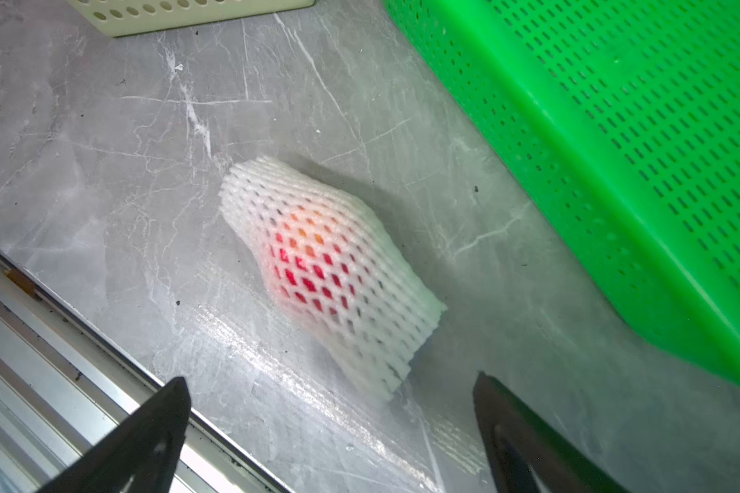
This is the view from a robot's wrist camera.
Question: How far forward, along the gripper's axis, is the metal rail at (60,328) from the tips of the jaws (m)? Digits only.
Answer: 0.105

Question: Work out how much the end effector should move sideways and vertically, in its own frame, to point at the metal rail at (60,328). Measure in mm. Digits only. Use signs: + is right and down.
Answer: [-212, 79]

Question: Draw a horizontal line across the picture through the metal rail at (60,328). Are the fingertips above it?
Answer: no

